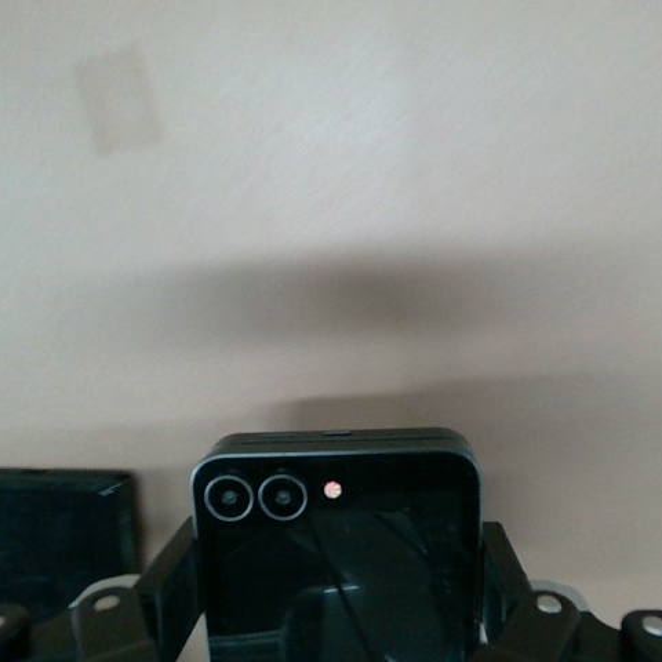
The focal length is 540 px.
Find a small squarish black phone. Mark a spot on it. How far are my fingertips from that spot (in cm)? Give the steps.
Where the fingertips would meet: pixel (344, 539), depth: about 16.4 cm
Small squarish black phone: pixel (338, 537), depth: about 12.8 cm
Ahead = object depth - fingertip depth = 12.8 - 16.4 = -3.6 cm
Right of the fingertips: about 0.1 cm
Down from the fingertips: about -1.4 cm
Straight-line distance = sqrt(ahead^2 + right^2 + down^2) = sqrt((-3.6)^2 + 0.1^2 + (-1.4)^2) = 3.9 cm
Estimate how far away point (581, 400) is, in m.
0.194
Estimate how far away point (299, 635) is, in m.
0.131
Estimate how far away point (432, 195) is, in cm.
17.7
